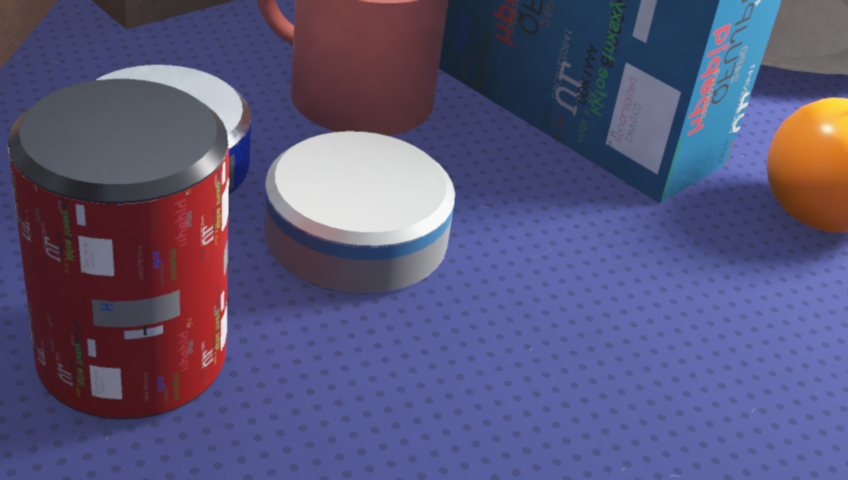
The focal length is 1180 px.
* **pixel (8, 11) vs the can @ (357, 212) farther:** Pixel (8, 11)
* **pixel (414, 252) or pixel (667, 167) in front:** Pixel (414, 252)
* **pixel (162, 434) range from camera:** 0.445 m
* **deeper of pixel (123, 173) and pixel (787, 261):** Pixel (787, 261)
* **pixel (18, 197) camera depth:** 0.399 m
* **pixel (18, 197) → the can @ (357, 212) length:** 0.155 m
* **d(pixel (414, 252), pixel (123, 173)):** 0.159 m
